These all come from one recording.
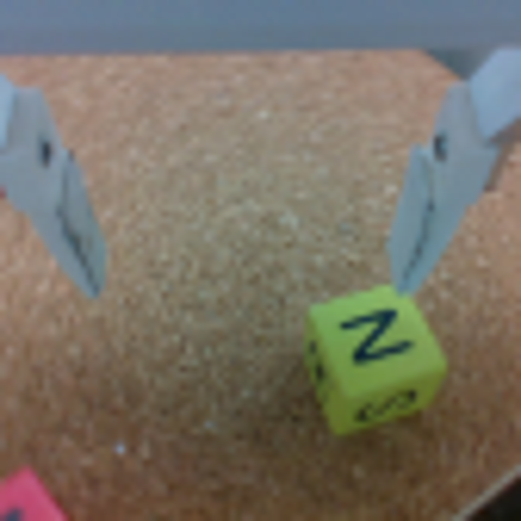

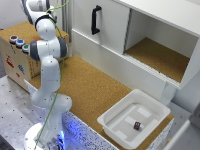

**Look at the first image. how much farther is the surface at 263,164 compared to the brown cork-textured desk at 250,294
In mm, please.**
approximately 43 mm

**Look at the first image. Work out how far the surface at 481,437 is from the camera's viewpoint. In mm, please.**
approximately 226 mm

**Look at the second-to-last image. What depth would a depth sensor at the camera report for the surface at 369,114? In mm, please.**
approximately 325 mm

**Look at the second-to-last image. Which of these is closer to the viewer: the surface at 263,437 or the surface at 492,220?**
the surface at 263,437

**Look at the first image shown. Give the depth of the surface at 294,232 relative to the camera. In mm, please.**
approximately 278 mm

